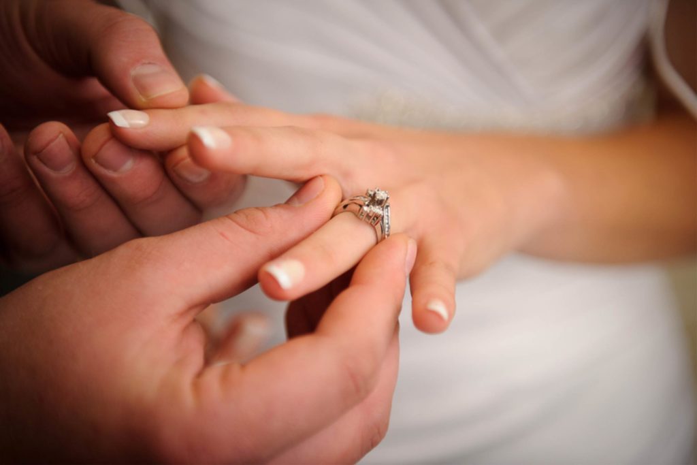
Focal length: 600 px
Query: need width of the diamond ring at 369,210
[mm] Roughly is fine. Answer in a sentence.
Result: The diamond ring at 369,210 is approximately 17 millimeters in width.
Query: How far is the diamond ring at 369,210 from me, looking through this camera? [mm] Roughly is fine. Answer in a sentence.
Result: The diamond ring at 369,210 lies at roughly 211 millimeters from the camera.
